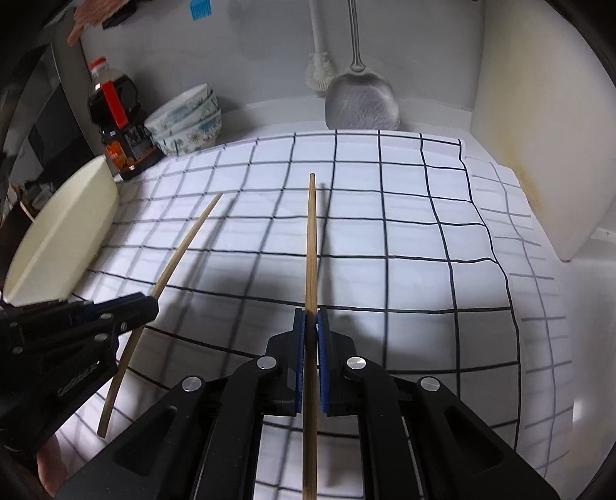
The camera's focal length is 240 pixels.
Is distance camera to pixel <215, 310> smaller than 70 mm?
no
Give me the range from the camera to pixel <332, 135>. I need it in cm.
23.3 cm
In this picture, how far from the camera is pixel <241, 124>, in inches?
13.5 in
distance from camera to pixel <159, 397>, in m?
0.118 m
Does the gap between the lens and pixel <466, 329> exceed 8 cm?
yes
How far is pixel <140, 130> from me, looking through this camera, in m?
0.284 m
